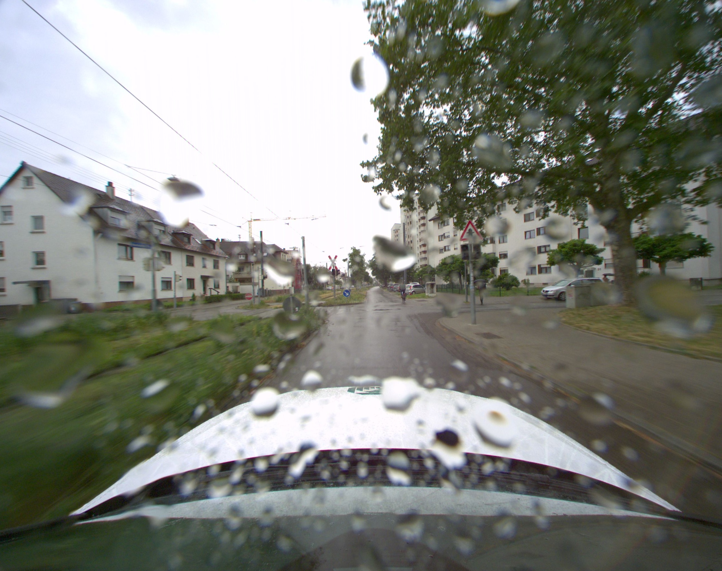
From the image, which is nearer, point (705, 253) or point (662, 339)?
point (662, 339)

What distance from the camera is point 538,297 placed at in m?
22.5

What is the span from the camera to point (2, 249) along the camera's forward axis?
21.4 m

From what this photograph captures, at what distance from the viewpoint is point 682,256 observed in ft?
78.4

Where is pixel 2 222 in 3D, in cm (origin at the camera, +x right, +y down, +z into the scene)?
(-2841, -471, 2114)

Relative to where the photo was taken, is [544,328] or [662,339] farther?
[544,328]

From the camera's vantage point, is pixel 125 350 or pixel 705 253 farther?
pixel 705 253

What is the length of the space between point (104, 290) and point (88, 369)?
23.0m

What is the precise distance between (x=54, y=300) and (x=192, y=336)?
2165cm

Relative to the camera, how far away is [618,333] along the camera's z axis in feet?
21.3

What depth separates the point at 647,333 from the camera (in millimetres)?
6162

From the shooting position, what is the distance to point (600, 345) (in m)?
5.92

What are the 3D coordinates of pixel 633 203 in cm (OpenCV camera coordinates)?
(1047, -309, 1057)

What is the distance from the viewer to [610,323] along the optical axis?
296 inches

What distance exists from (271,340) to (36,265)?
2842cm

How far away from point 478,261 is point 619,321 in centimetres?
2332

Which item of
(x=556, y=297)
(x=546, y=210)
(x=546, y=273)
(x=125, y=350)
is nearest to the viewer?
(x=125, y=350)

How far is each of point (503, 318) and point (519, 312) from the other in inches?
102

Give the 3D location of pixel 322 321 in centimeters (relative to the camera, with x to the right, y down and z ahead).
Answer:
(-178, 151, 1099)

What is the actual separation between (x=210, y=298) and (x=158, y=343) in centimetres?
2675

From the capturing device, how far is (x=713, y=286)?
25811 mm

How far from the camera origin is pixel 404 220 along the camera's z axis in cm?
993

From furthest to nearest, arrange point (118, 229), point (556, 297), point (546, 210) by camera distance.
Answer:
point (118, 229) → point (556, 297) → point (546, 210)
